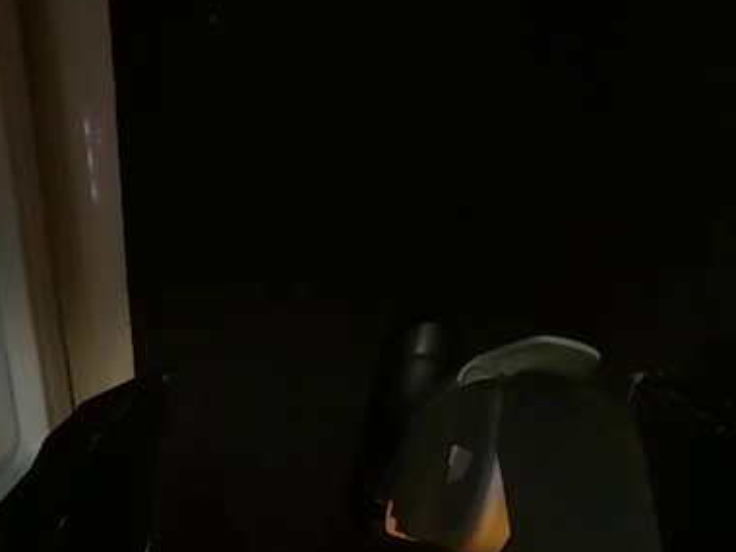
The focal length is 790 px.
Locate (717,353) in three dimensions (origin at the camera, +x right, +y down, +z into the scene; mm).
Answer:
(287, 64, 646)

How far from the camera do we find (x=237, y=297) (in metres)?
0.64

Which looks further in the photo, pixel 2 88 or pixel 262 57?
pixel 262 57

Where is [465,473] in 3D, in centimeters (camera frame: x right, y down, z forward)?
(4.2, 8.6, 33.8)

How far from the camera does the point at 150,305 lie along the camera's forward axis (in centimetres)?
63.7

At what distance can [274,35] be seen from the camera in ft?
1.99

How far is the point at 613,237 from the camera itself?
637 millimetres

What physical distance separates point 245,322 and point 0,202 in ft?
0.77

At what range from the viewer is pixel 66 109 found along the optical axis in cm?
53.9

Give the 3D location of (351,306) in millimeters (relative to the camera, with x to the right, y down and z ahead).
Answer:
(-13, 26, 649)

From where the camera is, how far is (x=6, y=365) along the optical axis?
46.3 centimetres

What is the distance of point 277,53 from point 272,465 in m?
0.34

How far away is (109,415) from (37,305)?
455 millimetres

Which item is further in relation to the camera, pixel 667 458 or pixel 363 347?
pixel 363 347

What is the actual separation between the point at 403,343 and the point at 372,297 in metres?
0.05

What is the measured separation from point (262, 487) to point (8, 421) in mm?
251

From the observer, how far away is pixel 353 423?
26.23 inches

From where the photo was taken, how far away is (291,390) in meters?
0.66

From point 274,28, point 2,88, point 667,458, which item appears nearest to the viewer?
point 667,458

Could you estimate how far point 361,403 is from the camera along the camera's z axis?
2.168ft

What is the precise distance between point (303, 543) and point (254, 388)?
14.5 centimetres

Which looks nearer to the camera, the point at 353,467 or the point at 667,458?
the point at 667,458

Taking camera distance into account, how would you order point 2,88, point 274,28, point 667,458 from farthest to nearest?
1. point 274,28
2. point 2,88
3. point 667,458
